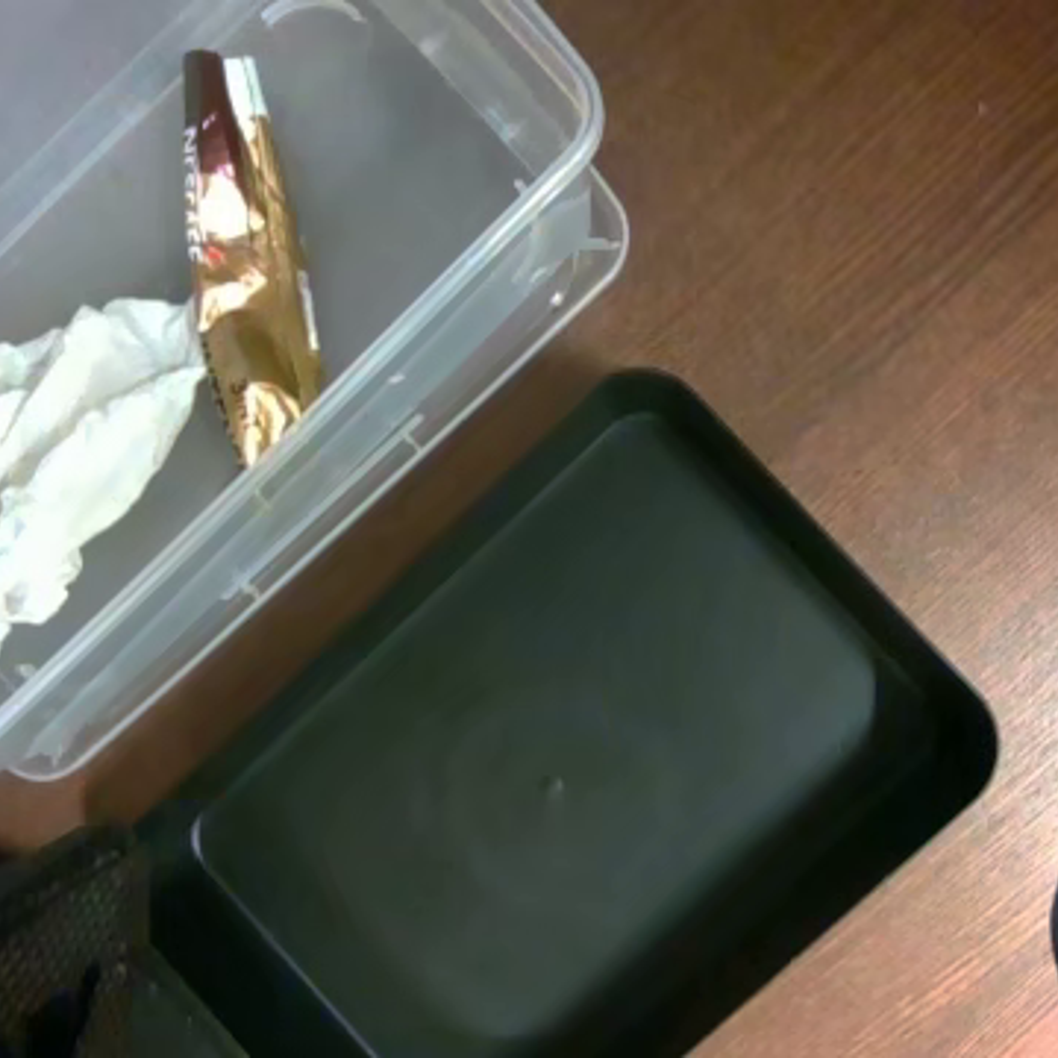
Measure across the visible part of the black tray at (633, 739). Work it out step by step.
Actual span ≈ 20.2 cm
Edges: (368, 612), (737, 1004)
Span in the image = √((737 − 368)² + (1004 − 612)²) = 538 px
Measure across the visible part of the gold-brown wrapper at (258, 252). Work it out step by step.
Actual span ≈ 3.8 cm
Edges: (193, 263), (297, 246)
Span in the image = √((297 − 193)² + (263 − 246)²) = 105 px
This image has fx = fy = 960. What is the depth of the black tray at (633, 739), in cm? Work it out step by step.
Depth = focal length × actual span ÷ span in the image = 960 × 20.2 ÷ 538 = 36.0 cm
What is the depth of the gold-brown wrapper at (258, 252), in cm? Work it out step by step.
Depth = focal length × actual span ÷ span in the image = 960 × 3.8 ÷ 105 = 34.7 cm
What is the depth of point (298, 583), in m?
0.37
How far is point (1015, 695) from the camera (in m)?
0.35
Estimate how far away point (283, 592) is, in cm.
37.2
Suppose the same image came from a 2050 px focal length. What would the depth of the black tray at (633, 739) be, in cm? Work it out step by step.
Depth = focal length × actual span ÷ span in the image = 2050 × 20.2 ÷ 538 = 77.0 cm
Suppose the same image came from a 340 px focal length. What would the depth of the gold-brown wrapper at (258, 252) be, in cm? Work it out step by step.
Depth = focal length × actual span ÷ span in the image = 340 × 3.8 ÷ 105 = 12.3 cm
